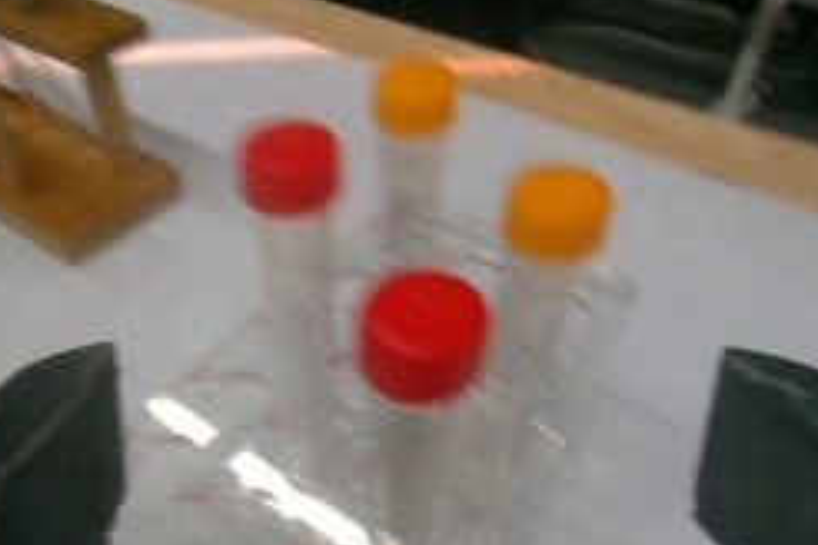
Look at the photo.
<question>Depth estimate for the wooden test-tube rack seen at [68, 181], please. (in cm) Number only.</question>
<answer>33.3</answer>
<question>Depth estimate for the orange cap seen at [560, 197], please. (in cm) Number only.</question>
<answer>14.0</answer>
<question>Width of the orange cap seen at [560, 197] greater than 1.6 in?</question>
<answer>nope</answer>
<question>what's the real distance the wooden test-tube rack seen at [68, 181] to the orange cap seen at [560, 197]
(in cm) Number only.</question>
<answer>26.0</answer>
